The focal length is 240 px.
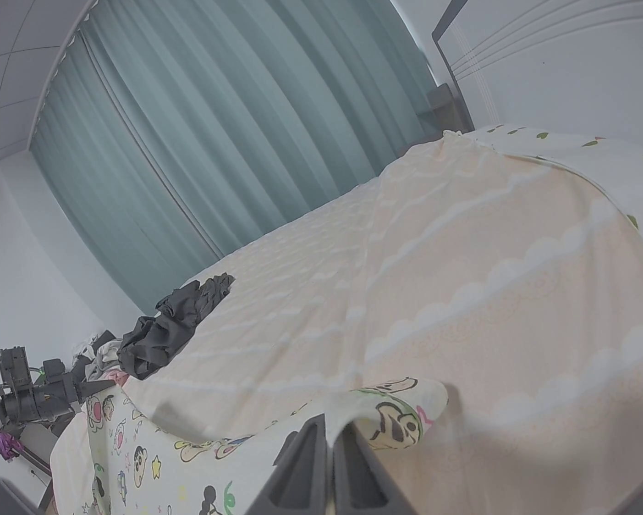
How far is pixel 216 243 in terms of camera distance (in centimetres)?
168.6

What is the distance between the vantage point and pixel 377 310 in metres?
0.20

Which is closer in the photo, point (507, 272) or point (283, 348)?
point (507, 272)

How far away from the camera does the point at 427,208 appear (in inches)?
9.26

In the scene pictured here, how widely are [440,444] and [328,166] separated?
1.37 meters

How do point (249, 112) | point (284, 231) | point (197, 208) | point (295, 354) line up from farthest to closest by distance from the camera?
point (197, 208)
point (249, 112)
point (284, 231)
point (295, 354)

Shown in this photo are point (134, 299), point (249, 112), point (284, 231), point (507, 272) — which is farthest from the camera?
point (134, 299)

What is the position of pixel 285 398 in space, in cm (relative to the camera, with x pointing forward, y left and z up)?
(23.2, 4.0, -15.5)

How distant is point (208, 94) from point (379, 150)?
1053 mm

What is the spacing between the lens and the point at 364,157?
1.27 metres

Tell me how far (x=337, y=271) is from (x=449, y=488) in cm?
34.5

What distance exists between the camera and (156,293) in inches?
82.94

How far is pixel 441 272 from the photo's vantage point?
168 mm

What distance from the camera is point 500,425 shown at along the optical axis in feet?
0.29

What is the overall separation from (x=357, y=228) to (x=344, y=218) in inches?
7.75

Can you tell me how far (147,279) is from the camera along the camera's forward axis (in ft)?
6.69

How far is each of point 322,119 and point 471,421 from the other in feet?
4.55

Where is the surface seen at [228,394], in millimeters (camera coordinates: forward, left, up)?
(293, 137, -193)

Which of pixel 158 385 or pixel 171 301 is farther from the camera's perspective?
pixel 171 301

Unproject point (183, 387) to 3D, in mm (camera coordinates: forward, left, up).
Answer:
(380, 274, -246)

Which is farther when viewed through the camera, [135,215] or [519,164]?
[135,215]

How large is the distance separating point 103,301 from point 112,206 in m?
1.11

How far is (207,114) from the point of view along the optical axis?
4.145 feet
